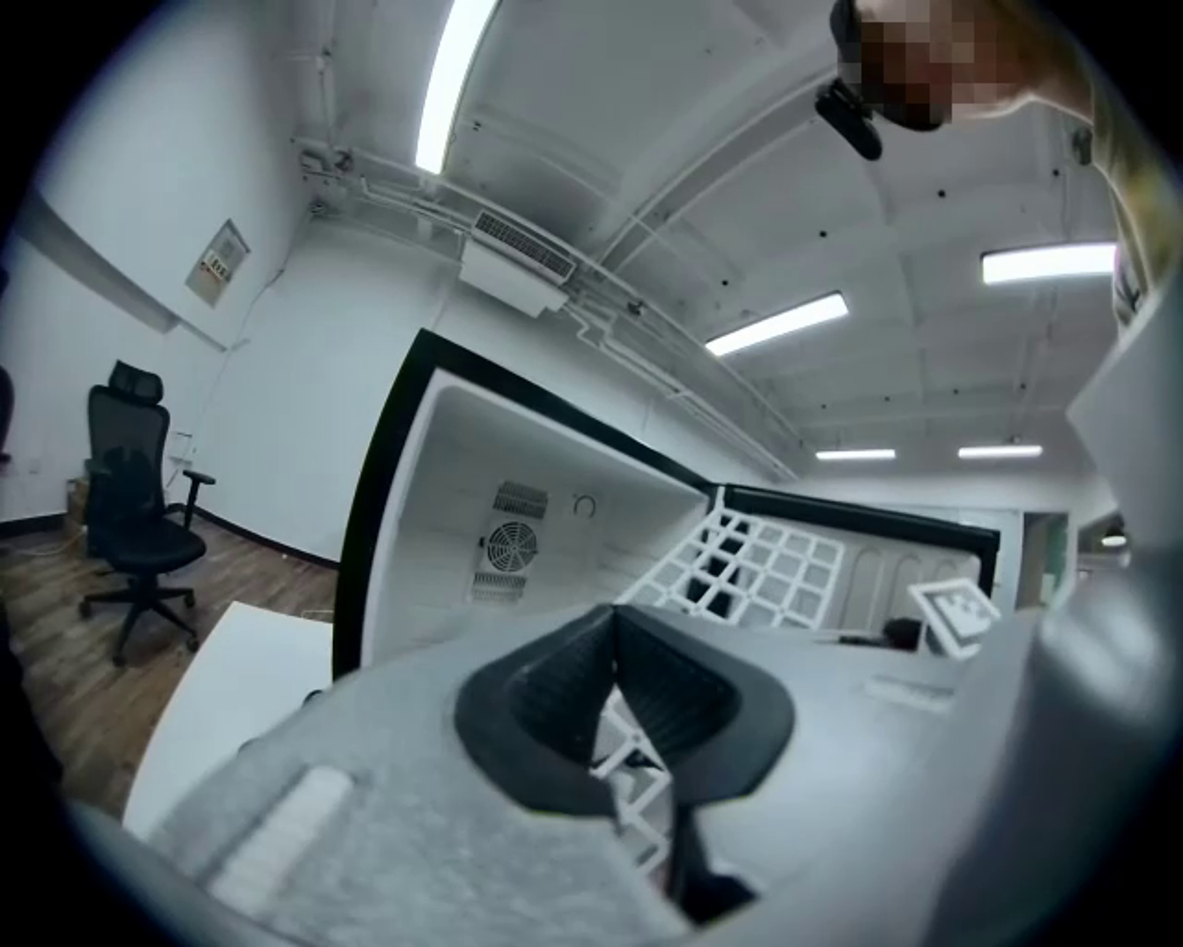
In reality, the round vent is 8 cm wide.
